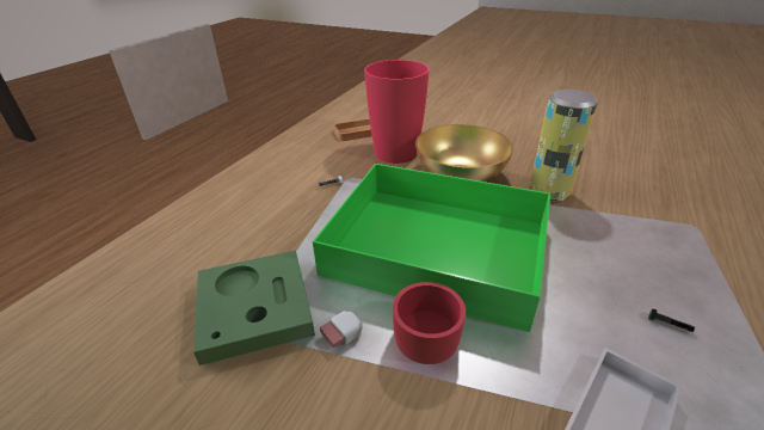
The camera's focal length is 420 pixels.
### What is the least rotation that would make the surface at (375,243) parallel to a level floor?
0°

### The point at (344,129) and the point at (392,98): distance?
18.6cm

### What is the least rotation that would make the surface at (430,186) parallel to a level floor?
90°

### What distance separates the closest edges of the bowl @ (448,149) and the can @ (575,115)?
2.9cm

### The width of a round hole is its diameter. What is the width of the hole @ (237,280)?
4.2cm

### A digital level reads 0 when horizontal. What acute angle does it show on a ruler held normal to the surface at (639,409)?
90°

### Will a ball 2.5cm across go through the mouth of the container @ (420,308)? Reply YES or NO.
YES

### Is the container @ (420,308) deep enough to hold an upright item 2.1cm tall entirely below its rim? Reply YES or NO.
YES

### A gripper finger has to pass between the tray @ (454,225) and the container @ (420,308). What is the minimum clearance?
0.6cm

